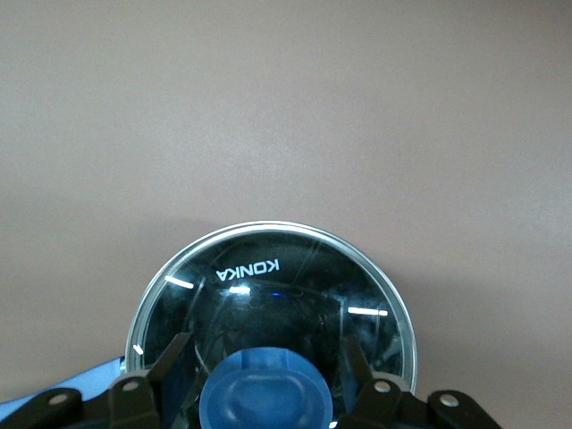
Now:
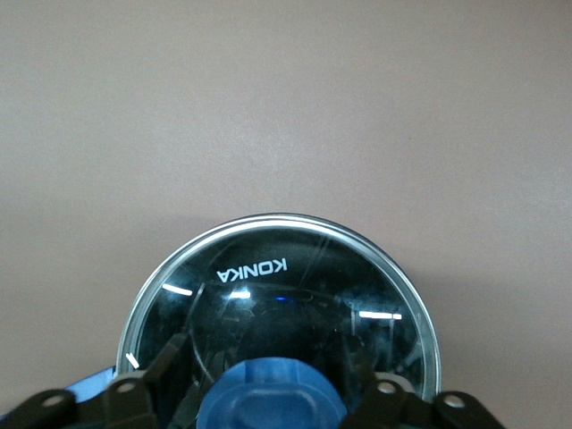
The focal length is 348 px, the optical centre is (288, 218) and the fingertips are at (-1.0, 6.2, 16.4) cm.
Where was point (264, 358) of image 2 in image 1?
[259, 347]
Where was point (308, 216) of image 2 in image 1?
[303, 223]
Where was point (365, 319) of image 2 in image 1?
[349, 314]
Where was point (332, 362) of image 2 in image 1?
[319, 352]
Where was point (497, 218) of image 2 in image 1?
[478, 230]
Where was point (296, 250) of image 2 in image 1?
[289, 252]
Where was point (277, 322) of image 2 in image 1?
[271, 316]
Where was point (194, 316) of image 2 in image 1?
[195, 312]
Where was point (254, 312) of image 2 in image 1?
[250, 306]
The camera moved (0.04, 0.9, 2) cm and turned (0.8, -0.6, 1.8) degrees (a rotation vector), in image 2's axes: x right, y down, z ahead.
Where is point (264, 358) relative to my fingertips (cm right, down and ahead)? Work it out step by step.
Match in image 1: (259, 347)
Lens distortion: small
Without the rotation = (259, 347) rotated by (-0.8, 0.6, -1.8) degrees = (267, 353)
Parallax in y = 353 − 358 = -5 px, too small to triangulate
Depth by eye ≈ 13.9 cm
Right of the camera = (x − centre x) × depth ÷ focal length = (264 − 288) × 13.9 ÷ 348 = -1.0 cm
Down from the camera = (y − centre y) × depth ÷ focal length = (358 − 218) × 13.9 ÷ 348 = 5.6 cm
Offset = (right, down, depth) − fingertips = (-1.0, 5.6, 13.9) − (-1.0, 6.2, 16.4) = (0.0, -0.6, -2.5) cm
Between the fingers? yes
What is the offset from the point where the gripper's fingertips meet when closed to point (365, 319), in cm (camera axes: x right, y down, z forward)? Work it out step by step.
Match in image 1: (349, 314)
Lens distortion: small
Without the rotation = (349, 314) rotated by (-0.8, 0.6, -1.8) degrees = (356, 317)
Parallax in x = 356 − 365 = -9 px, too small to triangulate
Depth by eye ≈ 16.6 cm
Right of the camera = (x − centre x) × depth ÷ focal length = (365 − 288) × 16.6 ÷ 348 = 3.7 cm
Down from the camera = (y − centre y) × depth ÷ focal length = (319 − 218) × 16.6 ÷ 348 = 4.8 cm
Offset = (right, down, depth) − fingertips = (3.7, 4.8, 16.6) − (-1.0, 6.2, 16.4) = (4.7, -1.4, 0.2) cm
Between the fingers? maybe
